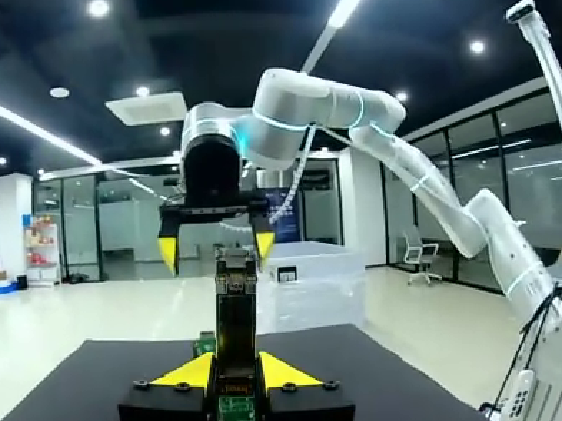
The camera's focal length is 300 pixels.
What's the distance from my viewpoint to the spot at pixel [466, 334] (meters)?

2.208 m

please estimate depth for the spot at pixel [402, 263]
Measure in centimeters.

530.6 cm

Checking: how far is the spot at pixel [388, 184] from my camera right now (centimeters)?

570.1 cm

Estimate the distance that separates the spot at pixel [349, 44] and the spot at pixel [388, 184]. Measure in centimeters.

352.6 cm

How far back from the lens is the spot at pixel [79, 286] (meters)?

4.466 m

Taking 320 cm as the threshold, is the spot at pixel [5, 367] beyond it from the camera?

nope

